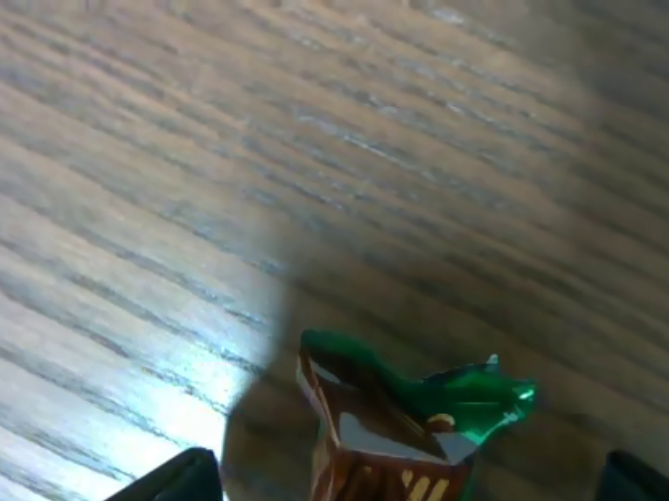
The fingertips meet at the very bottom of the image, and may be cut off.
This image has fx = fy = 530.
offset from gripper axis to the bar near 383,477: left by 0.2 centimetres, then up by 1.3 centimetres
